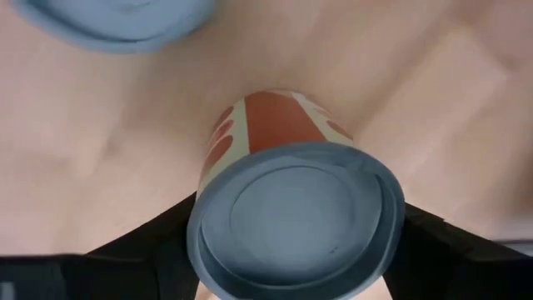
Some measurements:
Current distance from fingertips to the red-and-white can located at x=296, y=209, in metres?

0.026 m

